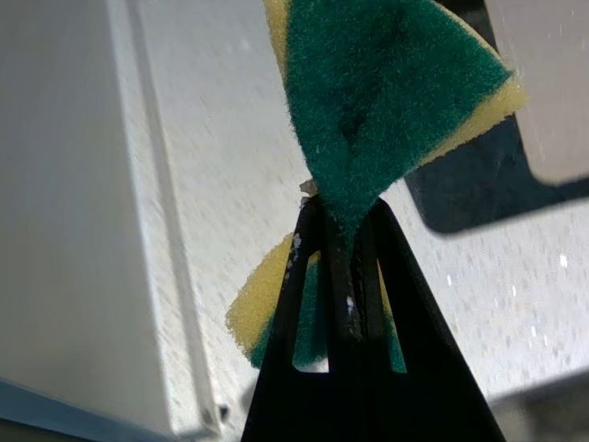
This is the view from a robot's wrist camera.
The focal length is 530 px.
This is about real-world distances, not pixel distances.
The spot at (467, 162) lies at a distance from the spot at (475, 189) of about 2.3 cm.
The spot at (418, 227) lies at a distance from the spot at (218, 199) of about 13.6 cm.
The spot at (560, 197) lies at a distance from the spot at (168, 418) of about 28.0 cm.
Relative to the camera, the spot at (168, 418) sits at a depth of 29.1 cm.
